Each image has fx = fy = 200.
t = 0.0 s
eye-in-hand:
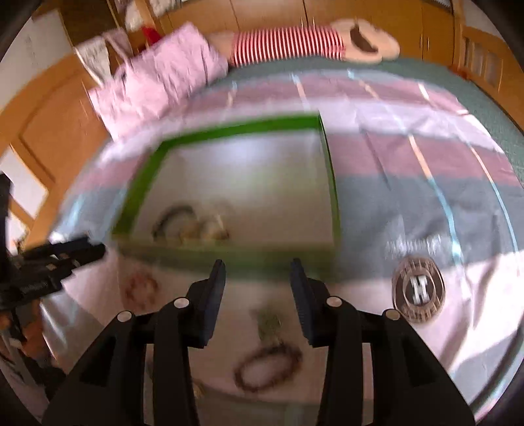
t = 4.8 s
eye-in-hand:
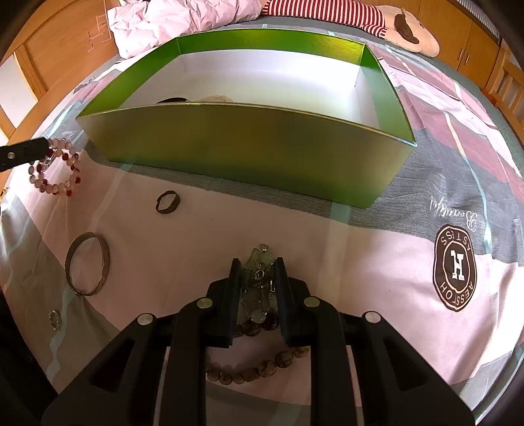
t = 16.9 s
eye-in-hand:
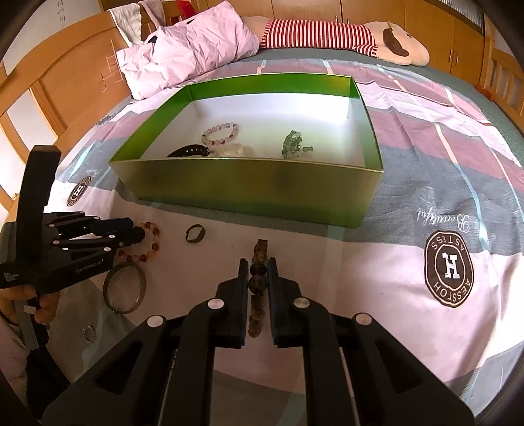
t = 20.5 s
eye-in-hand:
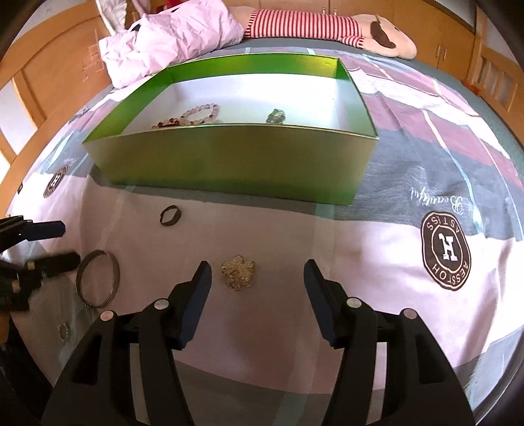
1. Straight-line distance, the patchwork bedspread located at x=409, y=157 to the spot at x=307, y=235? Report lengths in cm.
roughly 16.7 cm
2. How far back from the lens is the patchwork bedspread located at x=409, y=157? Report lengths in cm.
roughly 18.2 cm
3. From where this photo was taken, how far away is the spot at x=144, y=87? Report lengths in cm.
roughly 21.7 cm
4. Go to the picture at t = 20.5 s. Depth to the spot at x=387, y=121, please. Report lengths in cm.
roughly 22.6 cm
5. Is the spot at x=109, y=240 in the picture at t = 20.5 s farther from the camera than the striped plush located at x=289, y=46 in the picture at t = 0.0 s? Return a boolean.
false
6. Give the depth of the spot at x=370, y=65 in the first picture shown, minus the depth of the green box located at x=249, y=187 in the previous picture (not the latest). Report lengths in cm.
39.0 cm
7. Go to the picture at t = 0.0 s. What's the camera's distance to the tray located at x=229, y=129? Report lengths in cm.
roughly 29.8 cm
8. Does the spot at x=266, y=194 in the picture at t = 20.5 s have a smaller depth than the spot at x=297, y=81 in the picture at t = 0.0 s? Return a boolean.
true
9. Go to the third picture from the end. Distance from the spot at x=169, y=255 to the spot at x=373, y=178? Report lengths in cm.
roughly 14.7 cm
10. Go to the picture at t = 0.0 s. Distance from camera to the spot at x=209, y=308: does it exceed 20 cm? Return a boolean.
false
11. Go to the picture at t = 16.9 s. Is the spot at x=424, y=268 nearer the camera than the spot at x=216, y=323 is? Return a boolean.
false
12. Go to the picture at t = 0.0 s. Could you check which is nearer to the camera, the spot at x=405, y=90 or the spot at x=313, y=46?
the spot at x=405, y=90
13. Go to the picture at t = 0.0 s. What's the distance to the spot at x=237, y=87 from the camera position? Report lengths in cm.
roughly 57.1 cm
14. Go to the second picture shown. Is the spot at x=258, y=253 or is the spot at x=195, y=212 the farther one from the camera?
the spot at x=195, y=212
